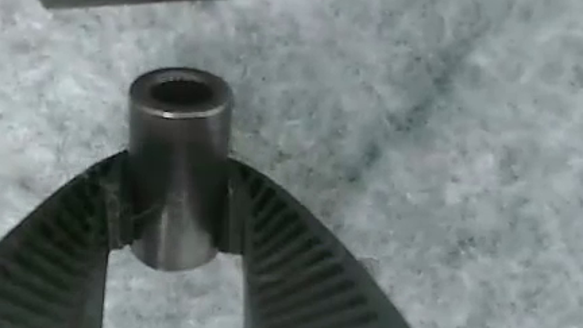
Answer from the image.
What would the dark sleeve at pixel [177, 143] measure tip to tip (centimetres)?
3.8 centimeters
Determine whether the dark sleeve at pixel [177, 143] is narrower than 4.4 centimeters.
Yes
